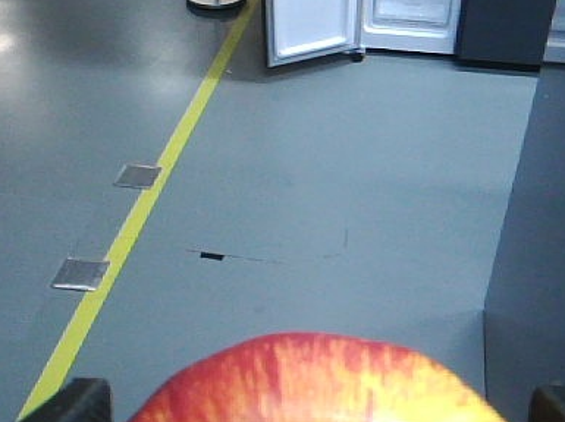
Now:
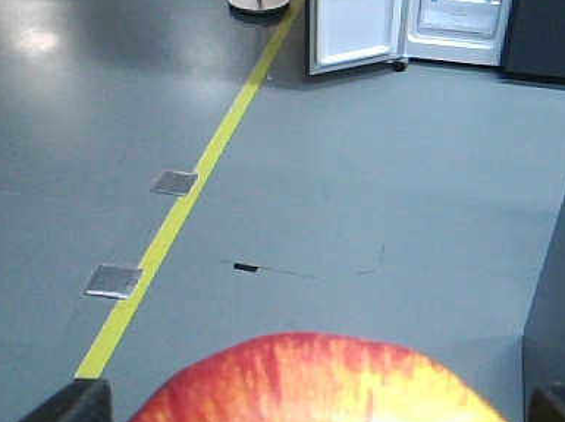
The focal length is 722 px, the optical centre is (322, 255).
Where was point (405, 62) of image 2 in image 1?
[363, 52]
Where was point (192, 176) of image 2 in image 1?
[156, 169]
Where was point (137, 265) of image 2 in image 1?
[103, 258]
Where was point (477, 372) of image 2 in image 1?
[444, 348]
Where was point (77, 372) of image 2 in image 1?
[46, 366]
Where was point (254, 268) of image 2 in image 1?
[221, 257]
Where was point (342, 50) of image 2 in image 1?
[300, 42]
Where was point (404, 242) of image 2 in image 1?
[366, 226]
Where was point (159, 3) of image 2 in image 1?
[115, 1]
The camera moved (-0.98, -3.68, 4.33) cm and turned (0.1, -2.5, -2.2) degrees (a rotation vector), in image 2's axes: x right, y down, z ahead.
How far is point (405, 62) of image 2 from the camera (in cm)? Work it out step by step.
Same point in image 1: (363, 52)
Lens distortion: small
Without the rotation = (363, 52) rotated by (-0.1, 2.5, 2.2) degrees = (402, 55)
Disparity in y = 55 − 62 = -7 px, too small to triangulate
Depth ≈ 271.9 cm
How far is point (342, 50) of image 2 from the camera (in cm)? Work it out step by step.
Same point in image 1: (300, 42)
Lens distortion: small
Without the rotation = (300, 42) rotated by (-0.1, 2.5, 2.2) degrees = (340, 43)
Disparity in y = 43 − 50 = -7 px, too small to triangulate
Depth ≈ 258.7 cm
